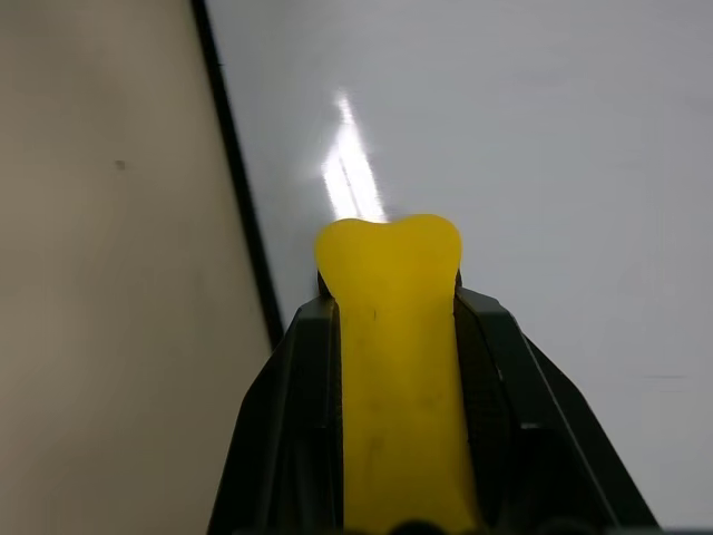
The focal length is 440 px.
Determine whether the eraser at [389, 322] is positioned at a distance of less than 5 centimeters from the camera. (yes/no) No.
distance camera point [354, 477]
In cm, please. That's 7.5 centimeters.
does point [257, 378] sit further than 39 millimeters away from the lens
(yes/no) Yes.
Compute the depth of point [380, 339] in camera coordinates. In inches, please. Depth: 3.5 inches.
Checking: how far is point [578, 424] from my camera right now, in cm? Looks like 6.3 centimeters.
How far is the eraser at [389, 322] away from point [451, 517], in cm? Best guess: 3.7 centimeters.
